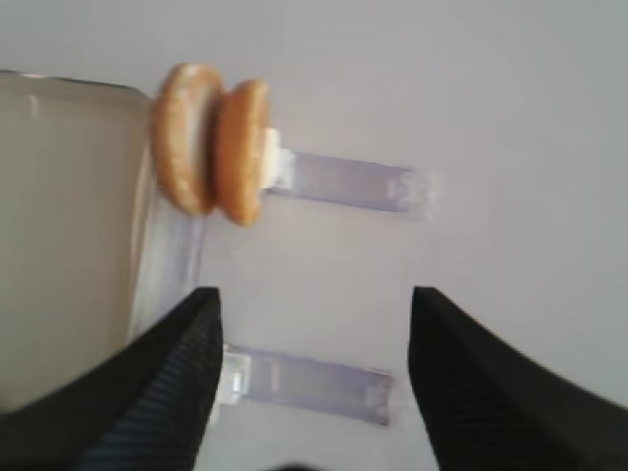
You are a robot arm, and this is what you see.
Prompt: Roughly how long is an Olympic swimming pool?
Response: 50 metres

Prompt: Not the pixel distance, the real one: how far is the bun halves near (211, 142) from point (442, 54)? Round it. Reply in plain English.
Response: A straight line from the bun halves near (211, 142) to point (442, 54) would be 19 centimeters long.

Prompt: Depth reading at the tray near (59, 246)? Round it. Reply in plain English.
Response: The distance between the lens and the tray near (59, 246) is 36 centimeters.

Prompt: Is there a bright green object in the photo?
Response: No, nothing bright green is in the photo.

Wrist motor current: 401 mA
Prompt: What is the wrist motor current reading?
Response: The wrist motor current is 401 mA.

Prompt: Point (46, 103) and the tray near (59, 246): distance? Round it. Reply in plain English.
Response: The tray near (59, 246) lies at a distance from point (46, 103) of about 11 centimeters.

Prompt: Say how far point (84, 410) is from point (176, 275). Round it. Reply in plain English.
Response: Between point (84, 410) and point (176, 275), the distance is 30 centimeters.

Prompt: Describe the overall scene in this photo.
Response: A blurry view looks down on a pale grey surface, with dark gripper fingers reaching in from the bottom. Orange-brown rounded items stand on edge near clear plastic-looking strips, and a beige tray-like object sits at the left.

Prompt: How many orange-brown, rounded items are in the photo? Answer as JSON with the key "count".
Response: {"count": 2}

